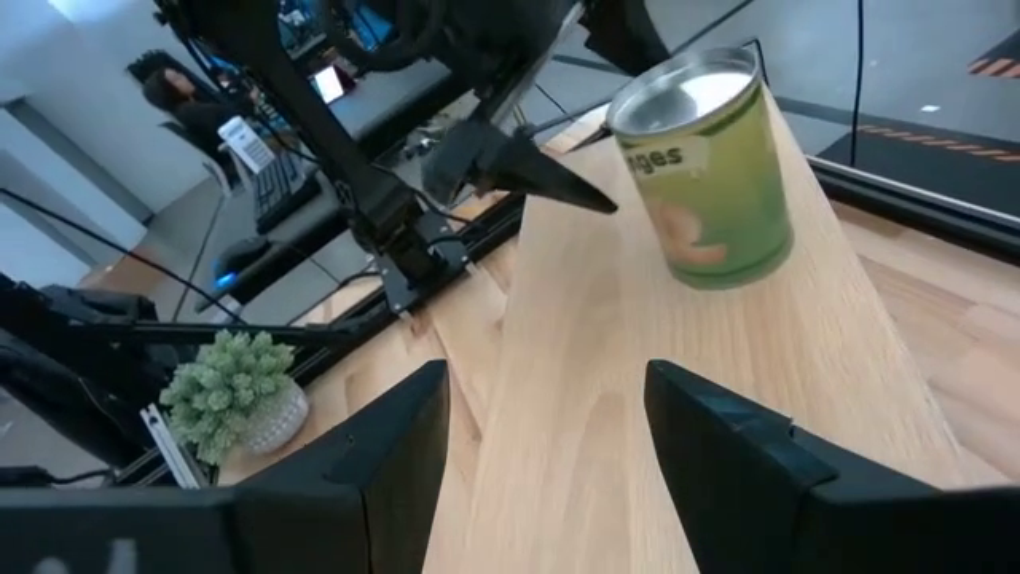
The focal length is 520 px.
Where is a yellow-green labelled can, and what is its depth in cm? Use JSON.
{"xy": [689, 114], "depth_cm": 21.6}
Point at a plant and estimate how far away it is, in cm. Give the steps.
Pixel: (225, 388)
Edges: (196, 357), (258, 414)
Span in pixels = sqrt((258 - 196)^2 + (414 - 357)^2) = 84 px
Real span ≈ 9.7 cm
Distance from the camera = focal length * real span / span in pixels = 520 * 9.7 / 84 = 60.0 cm
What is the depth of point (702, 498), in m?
0.083
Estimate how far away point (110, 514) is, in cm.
3.5
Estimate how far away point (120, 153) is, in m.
4.563
